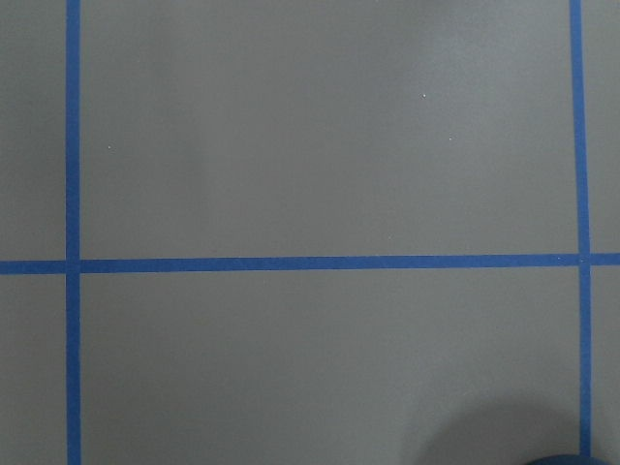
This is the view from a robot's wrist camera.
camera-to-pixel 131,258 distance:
13.4 inches
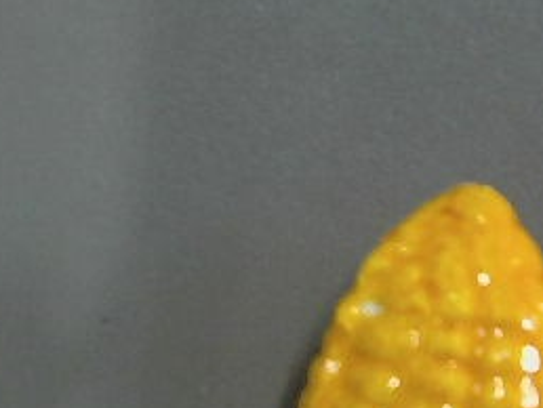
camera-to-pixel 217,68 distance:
6.0 inches
